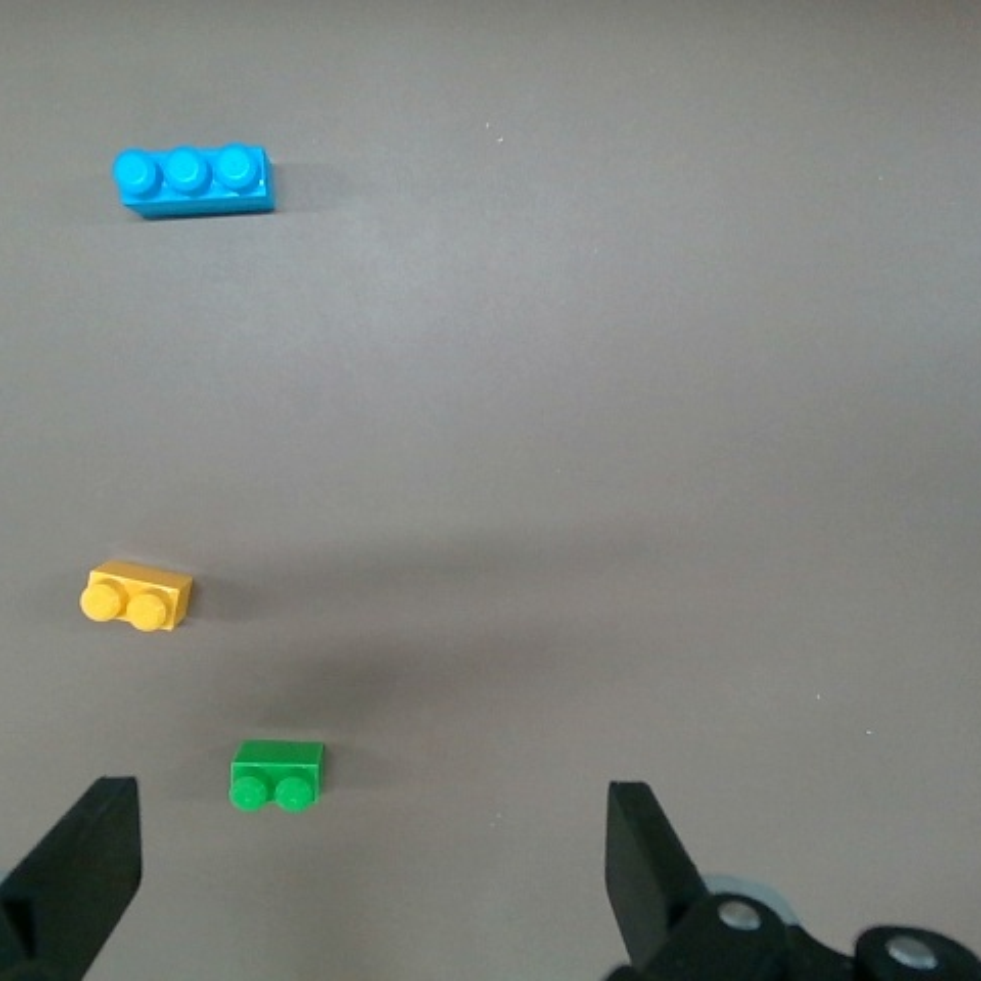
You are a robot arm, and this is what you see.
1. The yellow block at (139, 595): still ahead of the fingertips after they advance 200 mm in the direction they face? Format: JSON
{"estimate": true}
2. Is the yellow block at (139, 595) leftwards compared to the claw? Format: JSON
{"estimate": true}
